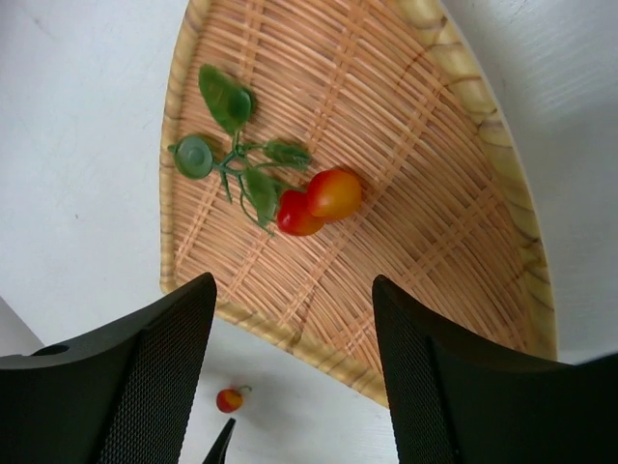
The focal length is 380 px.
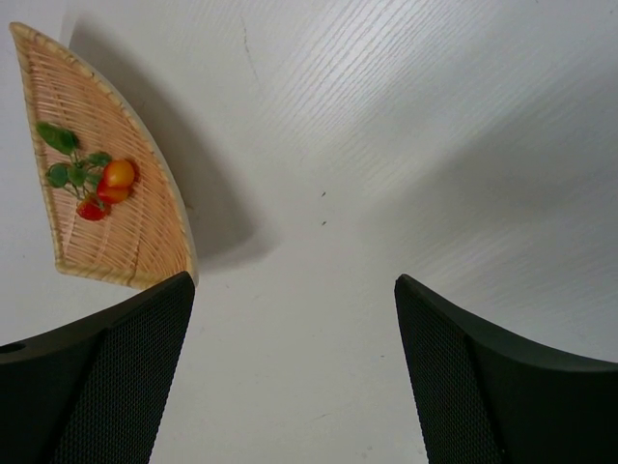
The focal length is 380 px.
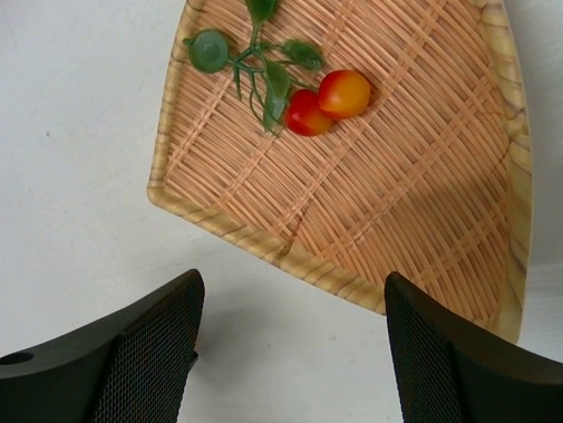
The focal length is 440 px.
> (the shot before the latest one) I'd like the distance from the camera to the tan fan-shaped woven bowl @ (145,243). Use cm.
Approximately 34.9 cm.
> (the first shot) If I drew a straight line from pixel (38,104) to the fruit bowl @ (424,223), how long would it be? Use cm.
It's about 30.5 cm.
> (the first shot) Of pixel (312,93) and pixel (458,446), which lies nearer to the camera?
Closer: pixel (458,446)
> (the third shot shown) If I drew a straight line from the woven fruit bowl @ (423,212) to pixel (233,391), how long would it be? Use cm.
28.1 cm or so.
